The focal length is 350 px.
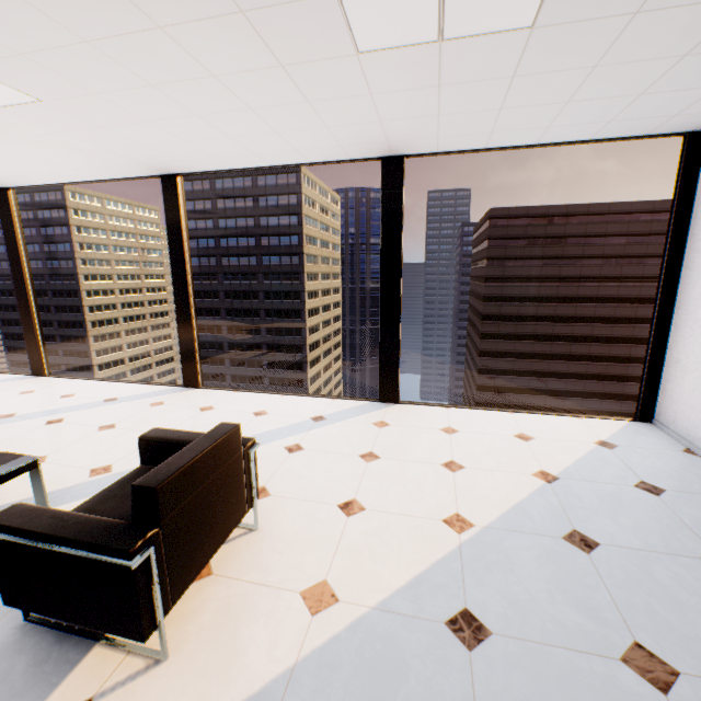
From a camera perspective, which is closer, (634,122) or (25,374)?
(634,122)

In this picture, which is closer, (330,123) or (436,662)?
(436,662)

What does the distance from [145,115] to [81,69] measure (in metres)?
0.68

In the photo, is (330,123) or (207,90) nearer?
(207,90)

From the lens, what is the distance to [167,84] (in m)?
2.51

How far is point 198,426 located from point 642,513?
4.08 m

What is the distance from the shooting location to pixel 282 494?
2725mm

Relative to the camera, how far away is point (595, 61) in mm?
2268

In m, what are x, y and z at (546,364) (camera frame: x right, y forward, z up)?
(31.66, 56.75, -2.22)

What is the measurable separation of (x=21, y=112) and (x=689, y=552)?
5.83m

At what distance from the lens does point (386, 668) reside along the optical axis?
1516mm

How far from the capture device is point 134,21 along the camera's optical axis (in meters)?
1.88

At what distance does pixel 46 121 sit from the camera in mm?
3080

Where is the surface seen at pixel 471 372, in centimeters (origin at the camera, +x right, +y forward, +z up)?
(2370, 6862, -440)

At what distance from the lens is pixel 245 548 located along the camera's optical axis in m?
2.19

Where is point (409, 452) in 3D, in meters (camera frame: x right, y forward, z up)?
(0.56, 3.35, -0.98)

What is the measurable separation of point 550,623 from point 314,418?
2.87m

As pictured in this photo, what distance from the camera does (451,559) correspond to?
2096 mm

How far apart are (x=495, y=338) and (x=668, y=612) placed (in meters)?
60.3

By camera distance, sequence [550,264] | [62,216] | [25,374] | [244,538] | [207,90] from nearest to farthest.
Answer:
[244,538] → [207,90] → [25,374] → [550,264] → [62,216]

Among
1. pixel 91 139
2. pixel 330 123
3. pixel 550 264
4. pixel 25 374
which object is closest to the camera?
pixel 330 123

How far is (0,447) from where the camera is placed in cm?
350

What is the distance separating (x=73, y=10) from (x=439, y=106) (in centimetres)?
241
